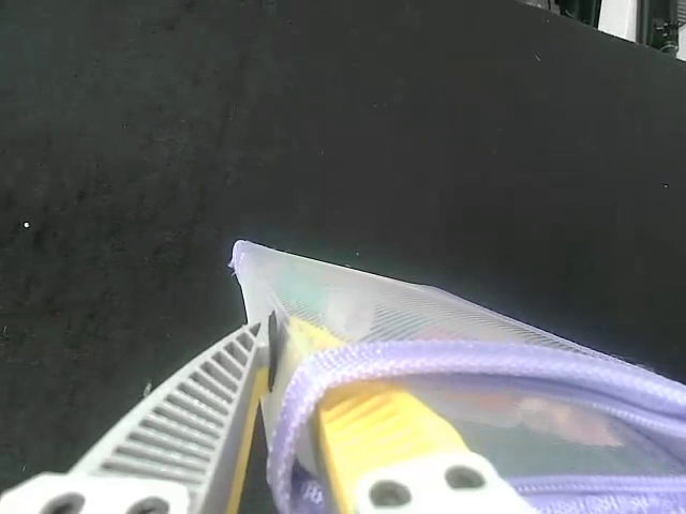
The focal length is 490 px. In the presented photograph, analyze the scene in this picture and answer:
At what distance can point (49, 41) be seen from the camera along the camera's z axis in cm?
30.2

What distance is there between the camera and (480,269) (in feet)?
1.04

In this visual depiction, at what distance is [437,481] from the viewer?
0.07 m

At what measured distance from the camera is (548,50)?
349mm

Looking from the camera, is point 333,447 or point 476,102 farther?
point 476,102

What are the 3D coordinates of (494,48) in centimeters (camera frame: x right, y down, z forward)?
(11.5, -14.1, 34.3)

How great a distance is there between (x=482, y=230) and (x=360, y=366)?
0.24 meters

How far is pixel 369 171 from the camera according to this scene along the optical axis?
31.7 centimetres

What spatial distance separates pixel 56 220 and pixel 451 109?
0.848 ft

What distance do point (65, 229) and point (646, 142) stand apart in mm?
388

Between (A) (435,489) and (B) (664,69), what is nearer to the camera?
(A) (435,489)

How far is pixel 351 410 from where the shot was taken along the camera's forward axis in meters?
0.10

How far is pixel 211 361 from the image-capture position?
0.11 m

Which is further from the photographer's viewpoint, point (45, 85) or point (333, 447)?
point (45, 85)

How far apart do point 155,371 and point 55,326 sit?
6.2 cm

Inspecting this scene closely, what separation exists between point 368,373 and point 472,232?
0.778 ft

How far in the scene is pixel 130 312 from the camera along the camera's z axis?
0.28m

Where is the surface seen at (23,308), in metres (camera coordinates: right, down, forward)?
(-0.173, 0.033, 0.276)

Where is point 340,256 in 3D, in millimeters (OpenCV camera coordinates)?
(6, 4, 305)

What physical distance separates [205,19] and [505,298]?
0.27 meters

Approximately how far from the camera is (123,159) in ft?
0.97
